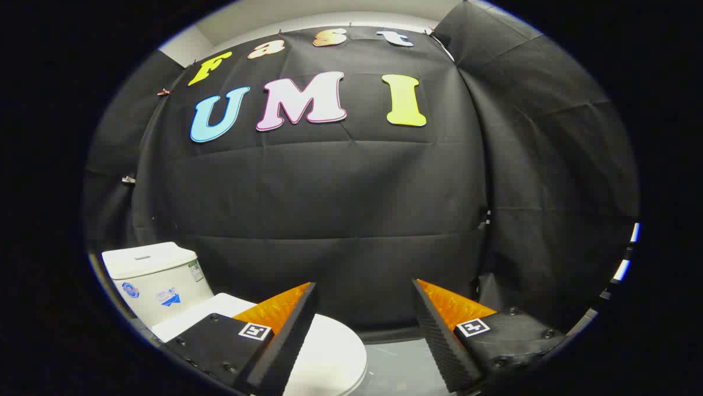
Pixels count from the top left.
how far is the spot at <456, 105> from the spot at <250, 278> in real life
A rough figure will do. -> 1.21 m
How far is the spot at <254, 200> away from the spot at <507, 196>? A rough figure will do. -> 0.95 m
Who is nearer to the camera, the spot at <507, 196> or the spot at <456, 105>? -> the spot at <507, 196>
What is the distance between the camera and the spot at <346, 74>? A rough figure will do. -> 0.68 m
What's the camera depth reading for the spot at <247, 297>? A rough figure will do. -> 0.62 m
